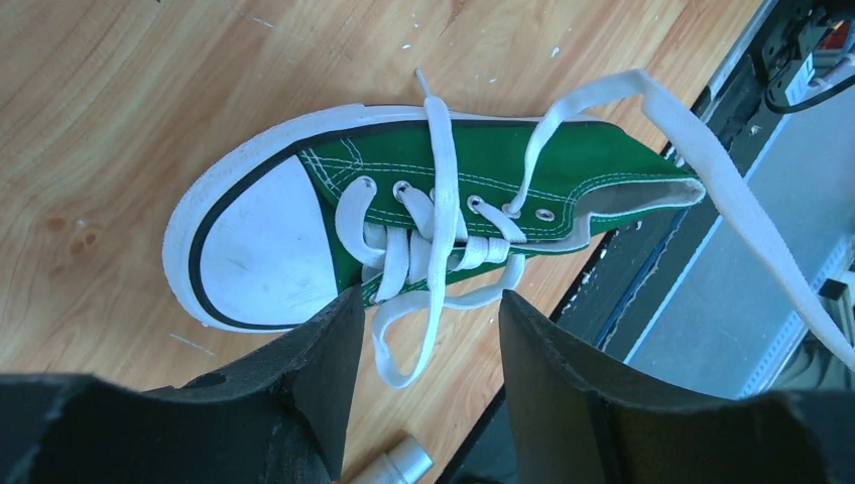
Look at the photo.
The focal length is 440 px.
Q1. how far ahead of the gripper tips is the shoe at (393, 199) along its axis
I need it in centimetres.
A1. 4.8

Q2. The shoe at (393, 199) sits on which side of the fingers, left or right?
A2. left

